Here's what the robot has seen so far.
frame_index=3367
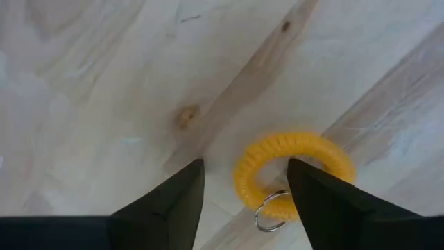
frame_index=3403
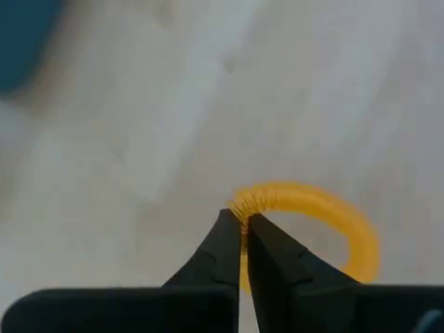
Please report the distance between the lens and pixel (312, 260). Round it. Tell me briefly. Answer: Roughly 0.07 meters from the viewpoint.
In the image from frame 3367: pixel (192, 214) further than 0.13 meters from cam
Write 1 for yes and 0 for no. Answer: 0
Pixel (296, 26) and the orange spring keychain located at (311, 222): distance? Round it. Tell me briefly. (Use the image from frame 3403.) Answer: Around 0.11 meters.
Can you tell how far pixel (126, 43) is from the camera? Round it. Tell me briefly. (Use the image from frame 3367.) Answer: Around 0.09 meters.
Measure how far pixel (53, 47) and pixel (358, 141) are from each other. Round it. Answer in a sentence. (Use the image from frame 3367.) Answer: I get 0.14 meters.
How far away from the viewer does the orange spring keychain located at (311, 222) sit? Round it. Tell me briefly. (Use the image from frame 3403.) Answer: Somewhere near 0.16 meters.
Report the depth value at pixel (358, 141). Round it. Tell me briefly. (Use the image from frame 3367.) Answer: Estimated at 0.11 meters.
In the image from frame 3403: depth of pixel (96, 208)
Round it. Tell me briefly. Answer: Around 0.18 meters.
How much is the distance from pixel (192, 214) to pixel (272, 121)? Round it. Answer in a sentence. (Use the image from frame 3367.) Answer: It comes to 0.05 meters.
